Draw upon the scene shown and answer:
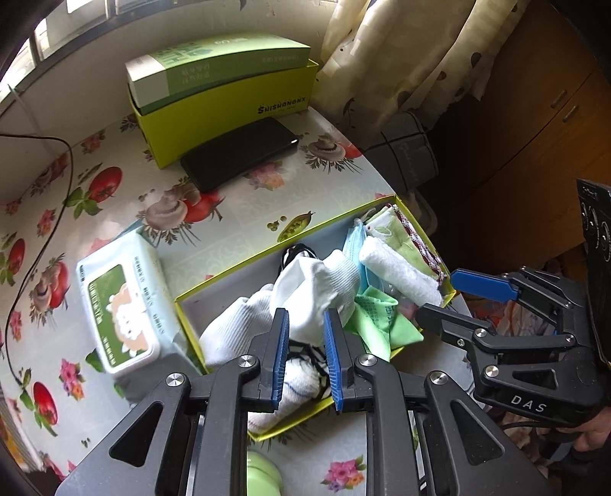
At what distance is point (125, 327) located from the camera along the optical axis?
142mm

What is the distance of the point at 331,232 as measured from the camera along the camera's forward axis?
26.3 cm

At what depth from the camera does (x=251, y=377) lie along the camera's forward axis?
0.075 meters

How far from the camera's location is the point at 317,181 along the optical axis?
307 mm

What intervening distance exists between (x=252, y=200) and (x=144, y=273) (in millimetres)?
157

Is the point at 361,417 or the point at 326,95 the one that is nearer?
the point at 361,417

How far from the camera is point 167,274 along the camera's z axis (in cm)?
22.7

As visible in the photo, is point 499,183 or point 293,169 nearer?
point 293,169

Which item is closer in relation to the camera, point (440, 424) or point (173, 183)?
point (440, 424)

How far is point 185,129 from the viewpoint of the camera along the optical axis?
0.245 meters

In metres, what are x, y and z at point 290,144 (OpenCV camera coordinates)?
(-0.020, -0.162, 0.313)

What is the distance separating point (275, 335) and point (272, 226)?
0.619 ft

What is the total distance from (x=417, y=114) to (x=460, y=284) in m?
0.754

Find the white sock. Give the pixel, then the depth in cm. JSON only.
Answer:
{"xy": [318, 290], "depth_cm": 18.5}

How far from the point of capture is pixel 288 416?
0.594 feet

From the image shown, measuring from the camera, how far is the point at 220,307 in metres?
0.225

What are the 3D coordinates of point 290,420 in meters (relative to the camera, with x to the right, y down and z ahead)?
(-0.012, 0.149, 0.176)

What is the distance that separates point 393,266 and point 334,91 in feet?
1.087
